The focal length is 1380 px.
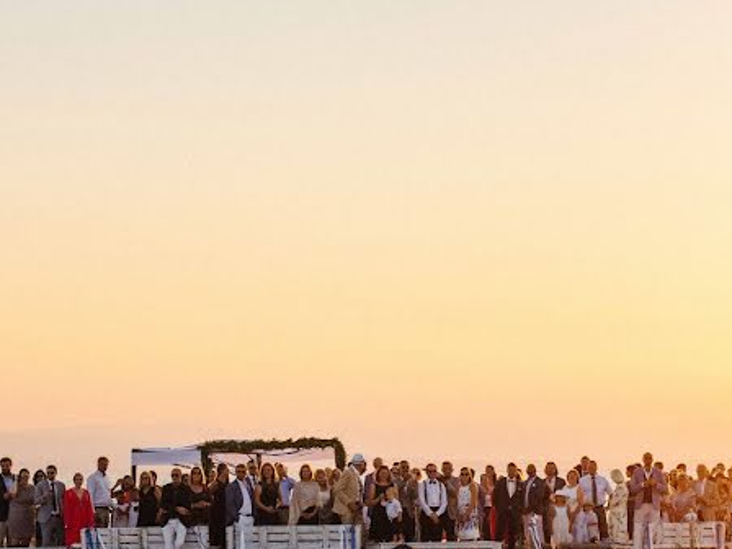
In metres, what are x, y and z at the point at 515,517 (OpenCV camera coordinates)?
(2.54, 4.13, 23.36)

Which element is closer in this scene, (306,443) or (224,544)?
(224,544)

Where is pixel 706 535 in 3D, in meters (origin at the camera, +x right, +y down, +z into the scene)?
(5.57, 4.27, 22.53)

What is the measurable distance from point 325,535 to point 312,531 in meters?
0.22

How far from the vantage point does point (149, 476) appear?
2281 cm

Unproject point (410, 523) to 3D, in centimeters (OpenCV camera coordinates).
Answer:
(76, 422, 2324)

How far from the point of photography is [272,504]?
23060 mm

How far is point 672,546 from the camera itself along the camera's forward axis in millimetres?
22495

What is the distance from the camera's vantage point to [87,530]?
2193 cm

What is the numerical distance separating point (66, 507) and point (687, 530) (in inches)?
400

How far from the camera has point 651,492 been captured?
22.1 m

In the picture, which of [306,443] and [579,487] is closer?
[579,487]

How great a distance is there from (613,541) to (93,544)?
8555 mm

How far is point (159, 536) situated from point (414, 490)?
14.2ft

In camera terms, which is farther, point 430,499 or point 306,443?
point 306,443

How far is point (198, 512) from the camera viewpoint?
73.2 ft

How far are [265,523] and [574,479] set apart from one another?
5579 millimetres

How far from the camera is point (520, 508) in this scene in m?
23.3

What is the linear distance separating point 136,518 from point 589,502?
7.84 metres

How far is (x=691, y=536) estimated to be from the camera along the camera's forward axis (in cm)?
2226

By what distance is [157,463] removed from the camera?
3177 cm
